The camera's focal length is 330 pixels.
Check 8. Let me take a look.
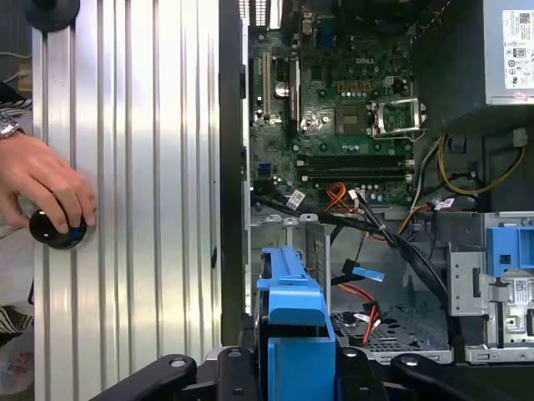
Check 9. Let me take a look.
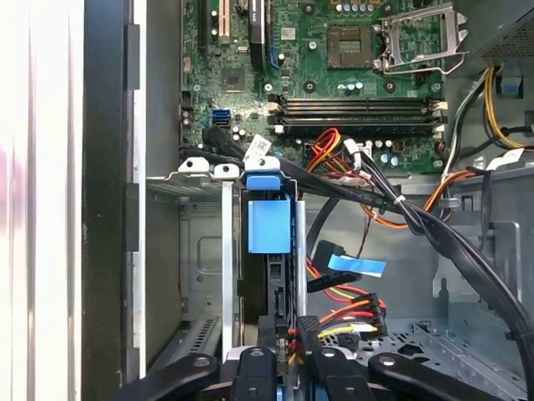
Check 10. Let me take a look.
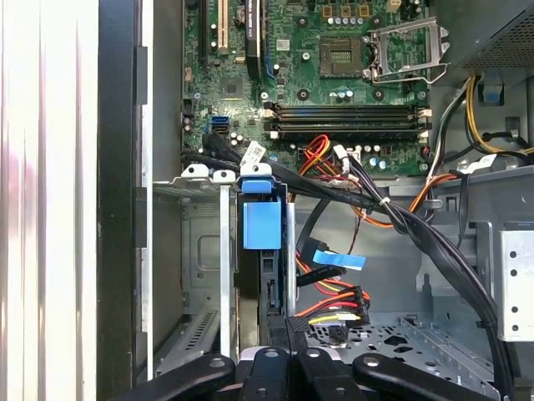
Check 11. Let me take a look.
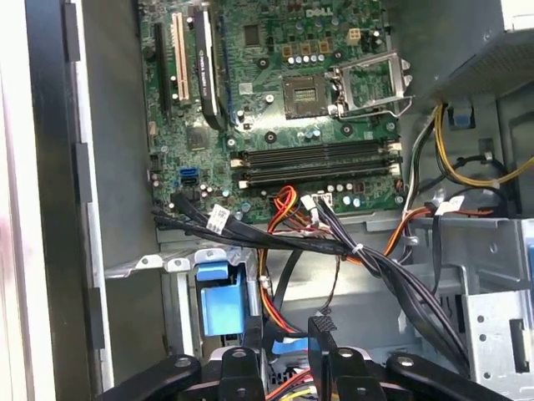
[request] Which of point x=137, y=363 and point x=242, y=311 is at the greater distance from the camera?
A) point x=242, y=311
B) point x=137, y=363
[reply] B) point x=137, y=363
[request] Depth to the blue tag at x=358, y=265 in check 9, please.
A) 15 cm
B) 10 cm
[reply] A) 15 cm
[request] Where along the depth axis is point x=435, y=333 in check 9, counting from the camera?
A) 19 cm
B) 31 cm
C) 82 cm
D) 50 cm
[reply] B) 31 cm
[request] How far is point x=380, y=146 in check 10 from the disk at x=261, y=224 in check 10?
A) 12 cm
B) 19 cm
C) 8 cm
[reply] B) 19 cm
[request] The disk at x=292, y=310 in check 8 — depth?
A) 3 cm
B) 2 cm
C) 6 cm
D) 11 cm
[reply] D) 11 cm
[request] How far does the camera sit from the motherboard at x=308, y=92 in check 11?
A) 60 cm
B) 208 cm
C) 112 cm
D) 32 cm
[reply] D) 32 cm
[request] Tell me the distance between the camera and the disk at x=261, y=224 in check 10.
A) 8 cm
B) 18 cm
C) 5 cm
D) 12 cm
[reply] B) 18 cm
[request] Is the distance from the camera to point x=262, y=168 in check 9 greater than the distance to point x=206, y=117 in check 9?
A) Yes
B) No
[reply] B) No
